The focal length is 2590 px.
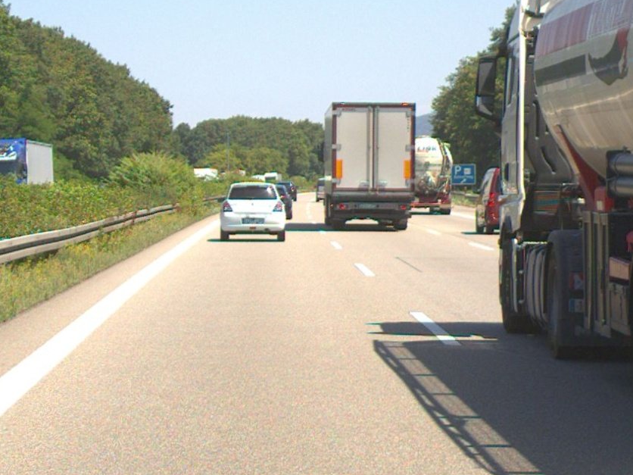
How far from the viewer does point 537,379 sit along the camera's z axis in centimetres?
2024

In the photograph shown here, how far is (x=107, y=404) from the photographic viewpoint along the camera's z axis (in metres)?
17.6

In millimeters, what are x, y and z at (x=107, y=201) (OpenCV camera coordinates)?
(-4005, -672, 49525)

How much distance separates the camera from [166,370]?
20.5 meters

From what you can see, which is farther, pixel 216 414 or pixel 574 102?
pixel 574 102

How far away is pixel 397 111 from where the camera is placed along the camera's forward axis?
79.9 meters

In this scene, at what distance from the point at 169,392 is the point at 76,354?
4123 mm

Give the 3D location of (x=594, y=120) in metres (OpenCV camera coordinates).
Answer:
(2.30, -0.97, 21.52)

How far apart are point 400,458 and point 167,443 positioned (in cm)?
154

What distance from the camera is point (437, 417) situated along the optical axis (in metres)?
16.9

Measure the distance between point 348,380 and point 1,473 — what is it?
6542 millimetres

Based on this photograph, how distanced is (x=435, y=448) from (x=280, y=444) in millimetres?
920

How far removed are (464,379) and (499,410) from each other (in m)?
2.72

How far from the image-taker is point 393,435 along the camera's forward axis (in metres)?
15.7

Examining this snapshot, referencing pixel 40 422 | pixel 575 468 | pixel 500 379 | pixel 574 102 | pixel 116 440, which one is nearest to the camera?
pixel 575 468

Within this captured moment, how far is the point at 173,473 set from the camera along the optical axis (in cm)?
1361

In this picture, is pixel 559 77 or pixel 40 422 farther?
pixel 559 77

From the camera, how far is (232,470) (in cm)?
1376

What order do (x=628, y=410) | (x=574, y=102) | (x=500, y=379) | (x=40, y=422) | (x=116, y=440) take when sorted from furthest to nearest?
1. (x=574, y=102)
2. (x=500, y=379)
3. (x=628, y=410)
4. (x=40, y=422)
5. (x=116, y=440)

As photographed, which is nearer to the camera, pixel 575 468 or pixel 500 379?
pixel 575 468

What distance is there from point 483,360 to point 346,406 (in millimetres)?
4633

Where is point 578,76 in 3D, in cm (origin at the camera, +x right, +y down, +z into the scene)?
(223, -137, 2221)

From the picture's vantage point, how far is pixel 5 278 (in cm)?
3026
